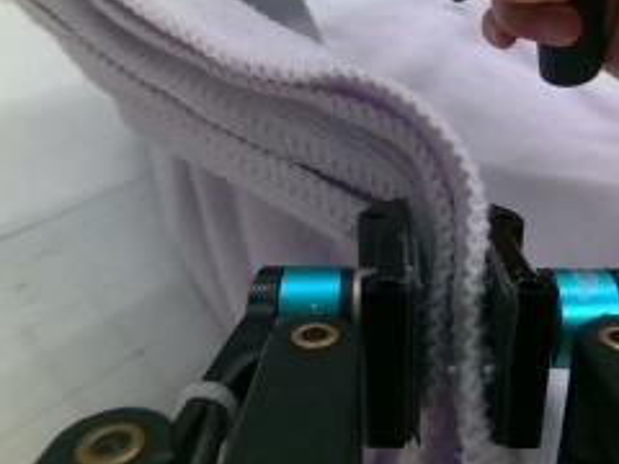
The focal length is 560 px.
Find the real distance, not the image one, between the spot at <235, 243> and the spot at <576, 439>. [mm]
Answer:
About 125 mm apart.
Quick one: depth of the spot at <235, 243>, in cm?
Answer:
Approximately 17.7 cm.
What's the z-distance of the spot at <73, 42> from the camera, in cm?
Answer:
13.3 cm, roughly.
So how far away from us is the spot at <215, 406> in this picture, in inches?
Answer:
Approximately 2.6 in.
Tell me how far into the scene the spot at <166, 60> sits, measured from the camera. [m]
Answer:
Approximately 0.127 m.
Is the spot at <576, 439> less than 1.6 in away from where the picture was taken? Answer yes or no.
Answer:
No
